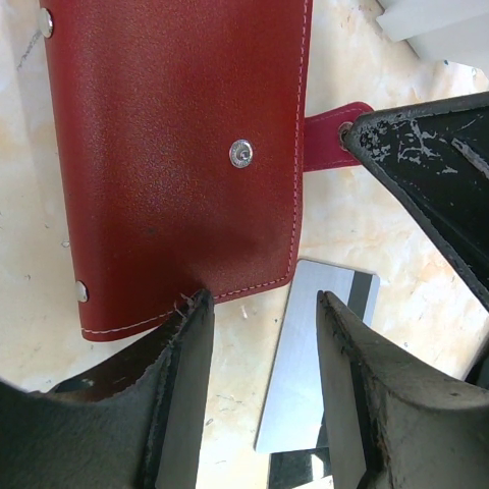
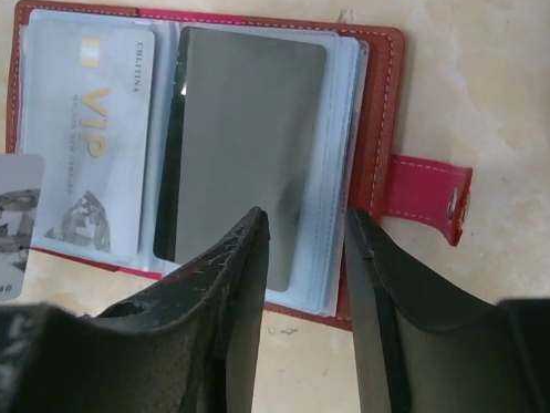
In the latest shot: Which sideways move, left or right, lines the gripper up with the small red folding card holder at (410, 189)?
right
